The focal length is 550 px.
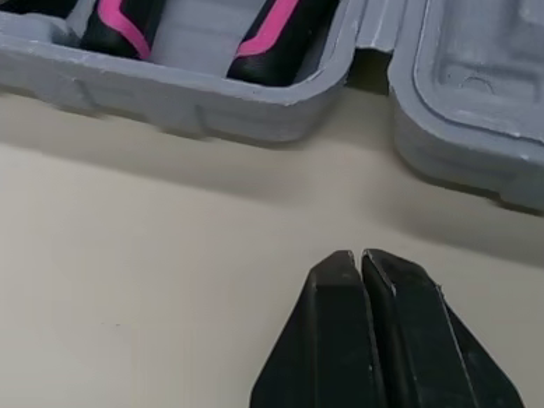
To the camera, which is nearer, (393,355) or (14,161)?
(393,355)

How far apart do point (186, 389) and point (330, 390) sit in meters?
0.046

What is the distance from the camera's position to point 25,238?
114 mm

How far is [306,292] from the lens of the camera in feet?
0.273

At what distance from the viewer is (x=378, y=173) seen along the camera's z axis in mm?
118

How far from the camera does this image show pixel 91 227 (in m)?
0.115

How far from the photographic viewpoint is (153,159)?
12.1 cm

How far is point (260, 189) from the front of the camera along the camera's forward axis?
0.384 ft

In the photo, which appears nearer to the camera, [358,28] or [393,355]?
[393,355]

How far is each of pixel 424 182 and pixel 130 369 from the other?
7.0 centimetres

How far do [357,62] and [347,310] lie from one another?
0.224 ft

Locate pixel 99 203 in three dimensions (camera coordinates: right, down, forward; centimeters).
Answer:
(-3.5, 0.0, 11.7)

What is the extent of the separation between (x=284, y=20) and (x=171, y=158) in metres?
0.038

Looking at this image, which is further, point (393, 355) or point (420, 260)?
point (420, 260)

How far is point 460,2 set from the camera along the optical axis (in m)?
0.126

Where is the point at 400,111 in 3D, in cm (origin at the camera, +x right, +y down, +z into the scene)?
(2.4, -1.7, 10.2)

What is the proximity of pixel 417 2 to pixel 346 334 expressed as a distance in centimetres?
7.7

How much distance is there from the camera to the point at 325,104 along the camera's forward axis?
10.8 cm

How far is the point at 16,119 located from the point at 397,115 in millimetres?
84

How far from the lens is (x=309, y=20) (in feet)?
0.385

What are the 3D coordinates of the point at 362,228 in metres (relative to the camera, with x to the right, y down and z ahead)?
(0.019, 0.005, 0.112)
